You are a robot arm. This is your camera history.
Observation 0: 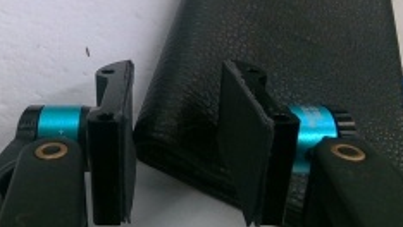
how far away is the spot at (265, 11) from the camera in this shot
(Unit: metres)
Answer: I'd estimate 0.157 metres.
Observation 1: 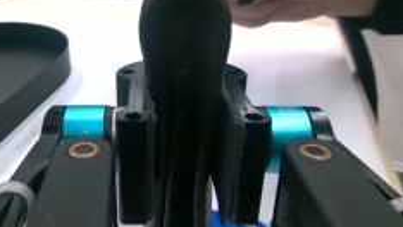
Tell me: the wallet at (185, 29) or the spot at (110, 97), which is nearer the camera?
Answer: I'd say the wallet at (185, 29).
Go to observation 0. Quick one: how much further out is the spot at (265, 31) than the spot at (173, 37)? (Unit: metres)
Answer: By about 0.022 metres.
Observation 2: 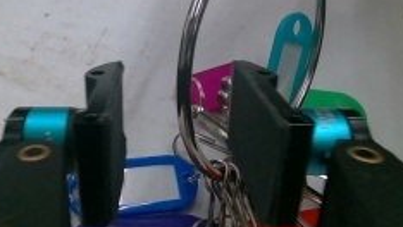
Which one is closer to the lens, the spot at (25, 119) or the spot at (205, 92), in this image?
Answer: The spot at (25, 119), by the look of it.
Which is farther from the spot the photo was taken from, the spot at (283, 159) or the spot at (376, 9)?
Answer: The spot at (376, 9), by depth.
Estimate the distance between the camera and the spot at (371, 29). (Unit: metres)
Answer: It's roughly 0.227 metres from the lens.
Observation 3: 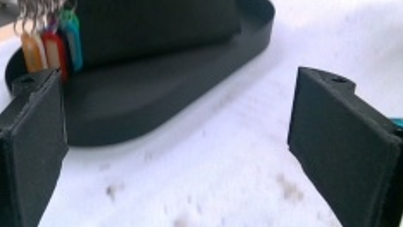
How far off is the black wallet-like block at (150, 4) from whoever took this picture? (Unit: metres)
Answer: About 0.327 metres from the camera.
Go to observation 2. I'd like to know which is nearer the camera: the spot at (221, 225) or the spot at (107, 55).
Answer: The spot at (221, 225), I think.
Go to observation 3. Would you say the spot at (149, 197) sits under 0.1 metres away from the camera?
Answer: Nope
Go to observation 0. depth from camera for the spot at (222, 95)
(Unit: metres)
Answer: About 0.104 metres from the camera.
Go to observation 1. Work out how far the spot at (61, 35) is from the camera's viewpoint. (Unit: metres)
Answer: Around 0.384 metres.
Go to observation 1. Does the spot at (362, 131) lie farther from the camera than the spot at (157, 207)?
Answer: Yep
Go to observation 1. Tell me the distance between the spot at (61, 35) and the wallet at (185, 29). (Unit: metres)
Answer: Roughly 0.349 metres in a straight line.
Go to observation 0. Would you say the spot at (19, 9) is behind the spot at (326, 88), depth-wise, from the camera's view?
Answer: Nope
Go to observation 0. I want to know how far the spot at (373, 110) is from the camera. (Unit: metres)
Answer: Its depth is about 0.149 metres.
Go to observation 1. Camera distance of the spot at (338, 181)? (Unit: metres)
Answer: Approximately 0.069 metres.
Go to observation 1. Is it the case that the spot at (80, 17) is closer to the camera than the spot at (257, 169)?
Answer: Nope
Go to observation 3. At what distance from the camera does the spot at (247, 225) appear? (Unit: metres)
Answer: About 0.234 metres.
